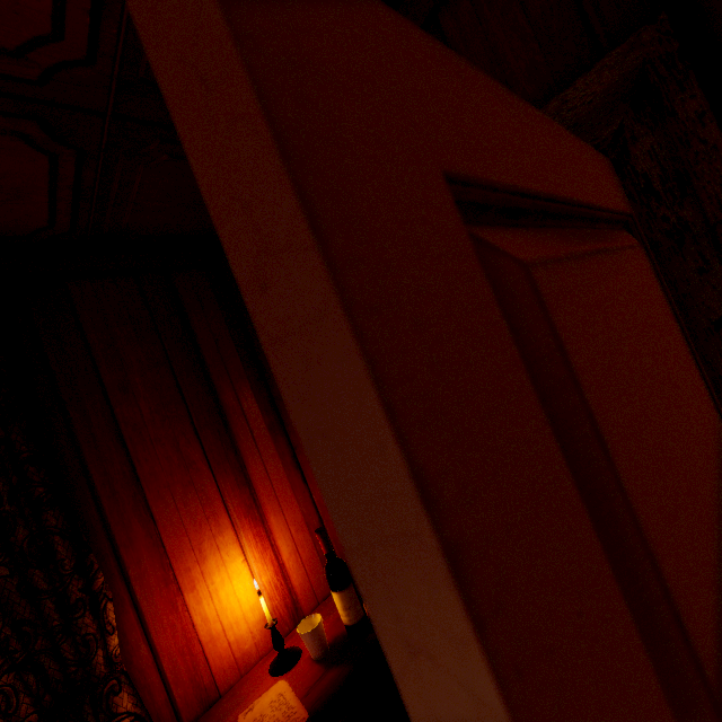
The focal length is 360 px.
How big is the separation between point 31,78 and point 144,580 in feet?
5.76

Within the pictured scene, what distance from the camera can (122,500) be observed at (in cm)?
154

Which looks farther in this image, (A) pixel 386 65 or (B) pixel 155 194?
(B) pixel 155 194

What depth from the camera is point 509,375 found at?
8.9 inches

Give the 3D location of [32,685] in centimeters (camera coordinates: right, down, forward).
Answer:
(-103, 102, 113)

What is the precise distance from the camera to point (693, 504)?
42 centimetres

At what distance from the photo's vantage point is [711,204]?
72 cm

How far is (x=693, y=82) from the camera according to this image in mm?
700

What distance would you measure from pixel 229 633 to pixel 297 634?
0.32 m

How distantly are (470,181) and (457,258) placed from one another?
98 mm

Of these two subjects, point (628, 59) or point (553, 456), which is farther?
point (628, 59)

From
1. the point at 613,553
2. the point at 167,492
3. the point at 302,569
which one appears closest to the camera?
the point at 613,553

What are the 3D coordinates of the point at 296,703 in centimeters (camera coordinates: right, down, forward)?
(-24, 129, 136)

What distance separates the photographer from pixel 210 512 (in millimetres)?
1744

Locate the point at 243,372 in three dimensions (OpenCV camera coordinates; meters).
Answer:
(-0.67, 0.07, 2.06)

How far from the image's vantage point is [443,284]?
0.21 meters

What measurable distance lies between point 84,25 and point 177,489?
64.6 inches

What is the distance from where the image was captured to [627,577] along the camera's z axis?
0.91ft

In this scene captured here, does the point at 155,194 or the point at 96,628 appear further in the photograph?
the point at 155,194

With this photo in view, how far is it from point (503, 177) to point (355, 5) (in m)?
0.17

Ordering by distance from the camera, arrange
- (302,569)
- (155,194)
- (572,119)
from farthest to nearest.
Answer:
(302,569), (155,194), (572,119)

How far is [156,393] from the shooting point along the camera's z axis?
68.7 inches

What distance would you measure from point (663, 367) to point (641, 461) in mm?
287
